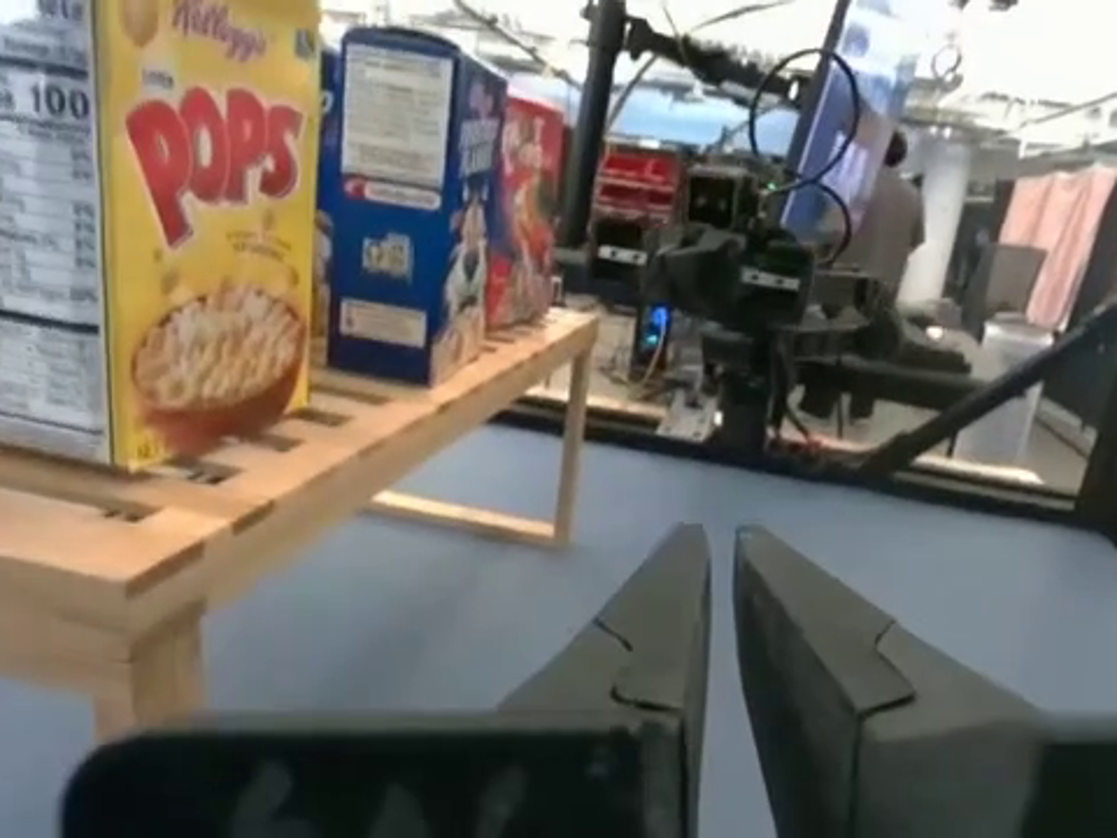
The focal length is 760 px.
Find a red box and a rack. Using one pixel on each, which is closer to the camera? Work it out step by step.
Red box: at (520, 271), depth ≈ 39.6 cm
Rack: at (70, 559), depth ≈ 13.9 cm
Comparison: 13.9 < 39.6
Answer: rack
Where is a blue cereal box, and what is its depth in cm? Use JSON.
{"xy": [417, 229], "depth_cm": 26.6}
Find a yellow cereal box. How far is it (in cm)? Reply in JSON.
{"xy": [131, 105], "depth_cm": 15.3}
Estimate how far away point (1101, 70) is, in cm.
416.8
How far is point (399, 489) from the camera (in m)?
0.59
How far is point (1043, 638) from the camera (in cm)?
50.6
